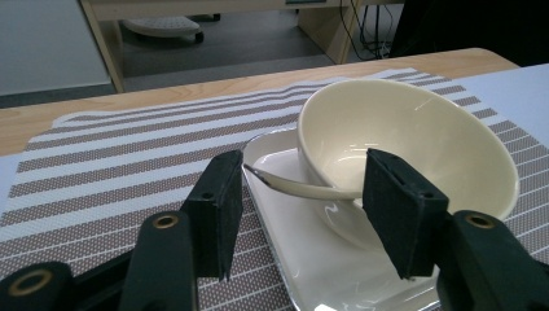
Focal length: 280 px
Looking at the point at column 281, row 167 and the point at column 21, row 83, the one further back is the point at column 21, row 83.
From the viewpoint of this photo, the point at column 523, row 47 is 40.3 inches away.
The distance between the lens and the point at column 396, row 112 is 8.0 inches.
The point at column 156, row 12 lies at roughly 43.3 inches from the camera.
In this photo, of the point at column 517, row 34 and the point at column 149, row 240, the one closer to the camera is the point at column 149, row 240.
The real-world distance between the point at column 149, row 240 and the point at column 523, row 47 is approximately 55.5 inches.
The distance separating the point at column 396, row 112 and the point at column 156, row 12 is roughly 46.6 inches.
